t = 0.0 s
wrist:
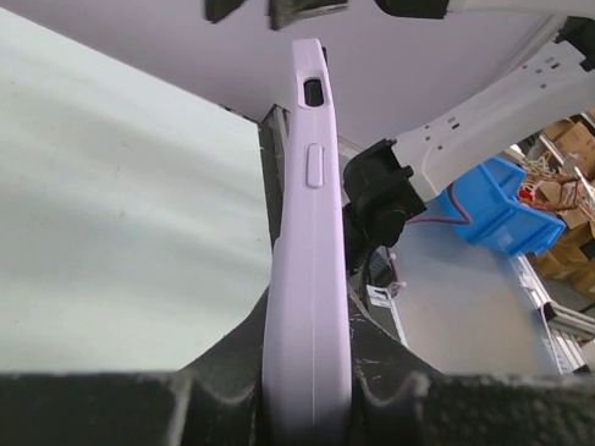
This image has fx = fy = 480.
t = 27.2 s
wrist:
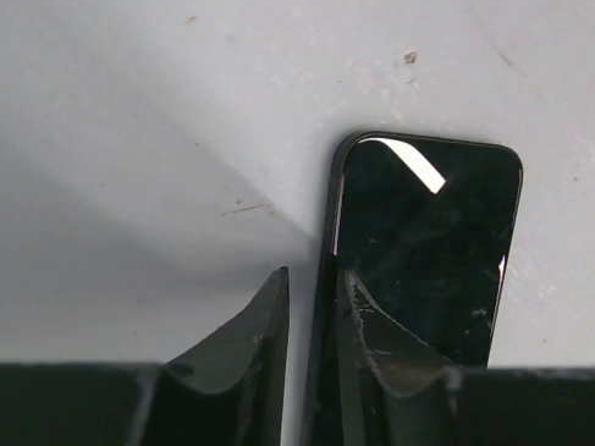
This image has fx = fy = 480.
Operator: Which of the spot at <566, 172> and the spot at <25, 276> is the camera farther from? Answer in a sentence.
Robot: The spot at <566, 172> is deeper.
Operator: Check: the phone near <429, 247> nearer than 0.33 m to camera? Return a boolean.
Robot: True
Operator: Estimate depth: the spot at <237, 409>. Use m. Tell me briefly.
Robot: 0.062 m, roughly.
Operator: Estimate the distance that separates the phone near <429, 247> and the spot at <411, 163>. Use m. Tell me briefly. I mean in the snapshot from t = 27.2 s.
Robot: approx 0.030 m
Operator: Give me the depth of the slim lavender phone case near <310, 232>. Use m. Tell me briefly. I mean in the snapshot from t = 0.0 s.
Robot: Maybe 0.087 m.
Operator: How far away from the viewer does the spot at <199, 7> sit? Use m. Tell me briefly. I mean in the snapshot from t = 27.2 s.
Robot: 0.127 m from the camera.
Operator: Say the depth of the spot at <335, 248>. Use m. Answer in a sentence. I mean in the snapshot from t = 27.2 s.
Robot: I'd estimate 0.149 m.
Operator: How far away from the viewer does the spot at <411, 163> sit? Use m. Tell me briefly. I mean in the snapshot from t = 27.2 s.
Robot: Close to 0.151 m.
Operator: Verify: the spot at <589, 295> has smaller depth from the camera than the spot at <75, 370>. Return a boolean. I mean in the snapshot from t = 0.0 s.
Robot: False
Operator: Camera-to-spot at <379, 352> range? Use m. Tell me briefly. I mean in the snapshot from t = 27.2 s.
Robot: About 0.085 m from the camera.
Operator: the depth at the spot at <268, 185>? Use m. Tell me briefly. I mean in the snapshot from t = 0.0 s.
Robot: Looks like 0.624 m.
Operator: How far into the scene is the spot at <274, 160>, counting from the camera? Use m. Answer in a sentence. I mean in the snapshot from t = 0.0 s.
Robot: It's 0.678 m away.
